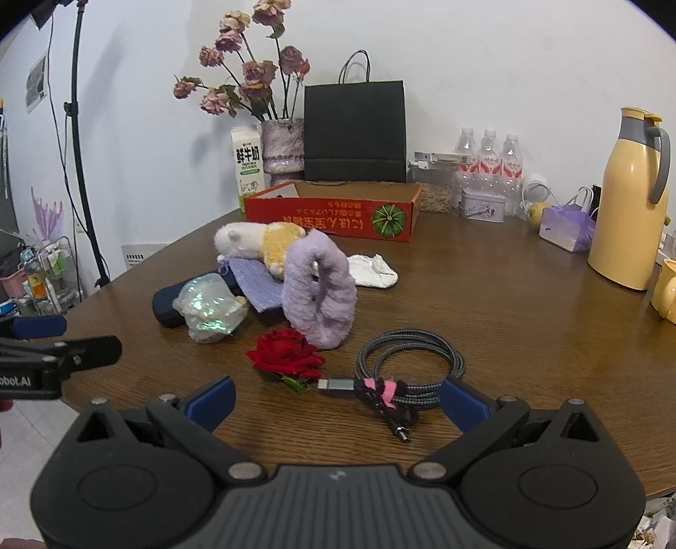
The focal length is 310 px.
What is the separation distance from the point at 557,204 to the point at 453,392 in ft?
2.68

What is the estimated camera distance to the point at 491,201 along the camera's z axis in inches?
25.41

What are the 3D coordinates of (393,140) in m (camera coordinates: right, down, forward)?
(0.126, -0.384, 0.653)

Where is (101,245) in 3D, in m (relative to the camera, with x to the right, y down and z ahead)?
(-1.207, -0.306, 1.236)

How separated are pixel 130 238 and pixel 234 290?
119.1 centimetres

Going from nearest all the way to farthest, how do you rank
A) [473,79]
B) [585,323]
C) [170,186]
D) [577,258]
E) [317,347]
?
[317,347] < [585,323] < [577,258] < [473,79] < [170,186]

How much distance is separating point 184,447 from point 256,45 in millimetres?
1044

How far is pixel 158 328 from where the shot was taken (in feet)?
1.04

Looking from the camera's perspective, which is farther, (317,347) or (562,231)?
(562,231)

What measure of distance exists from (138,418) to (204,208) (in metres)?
1.09

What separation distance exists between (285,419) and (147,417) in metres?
0.15

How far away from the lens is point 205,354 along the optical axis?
277mm

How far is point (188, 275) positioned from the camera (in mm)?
441

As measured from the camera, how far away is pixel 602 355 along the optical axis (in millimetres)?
243

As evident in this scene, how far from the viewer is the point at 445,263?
0.44 meters

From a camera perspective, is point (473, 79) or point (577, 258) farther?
point (473, 79)

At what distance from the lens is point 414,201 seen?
50.3 cm

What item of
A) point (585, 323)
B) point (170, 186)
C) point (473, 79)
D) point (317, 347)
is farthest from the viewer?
point (170, 186)

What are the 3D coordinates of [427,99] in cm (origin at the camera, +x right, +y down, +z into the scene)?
(23.2, -54.1, 67.4)

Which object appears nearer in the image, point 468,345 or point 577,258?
point 468,345

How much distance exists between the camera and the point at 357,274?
389 millimetres

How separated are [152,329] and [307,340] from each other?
0.19 metres

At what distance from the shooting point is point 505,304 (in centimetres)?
33.9
